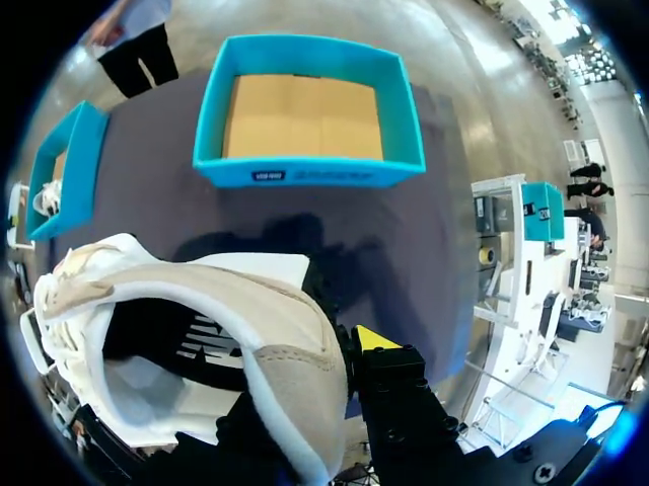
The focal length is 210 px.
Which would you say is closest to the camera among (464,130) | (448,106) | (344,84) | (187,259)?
(187,259)

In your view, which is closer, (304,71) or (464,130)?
(304,71)

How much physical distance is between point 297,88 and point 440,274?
594mm

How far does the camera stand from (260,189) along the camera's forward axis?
389 millimetres

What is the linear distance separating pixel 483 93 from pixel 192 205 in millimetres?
3193

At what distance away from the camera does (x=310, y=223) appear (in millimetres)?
423

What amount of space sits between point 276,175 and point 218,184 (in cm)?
12.1

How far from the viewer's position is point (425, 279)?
514 millimetres

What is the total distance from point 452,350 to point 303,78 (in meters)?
0.898

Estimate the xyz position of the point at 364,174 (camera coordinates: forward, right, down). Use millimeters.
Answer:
(358, 45, -131)

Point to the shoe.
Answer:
(194,324)

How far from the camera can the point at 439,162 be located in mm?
511

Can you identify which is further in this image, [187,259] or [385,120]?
[385,120]

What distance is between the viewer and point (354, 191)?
17.52 inches

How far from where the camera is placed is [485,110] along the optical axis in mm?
1715

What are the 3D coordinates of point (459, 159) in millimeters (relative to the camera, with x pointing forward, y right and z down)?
(536, 371, -274)

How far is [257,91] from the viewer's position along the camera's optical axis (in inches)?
14.10

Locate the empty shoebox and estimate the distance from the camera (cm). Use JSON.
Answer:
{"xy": [305, 167], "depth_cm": 30.1}

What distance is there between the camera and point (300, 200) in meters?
0.414
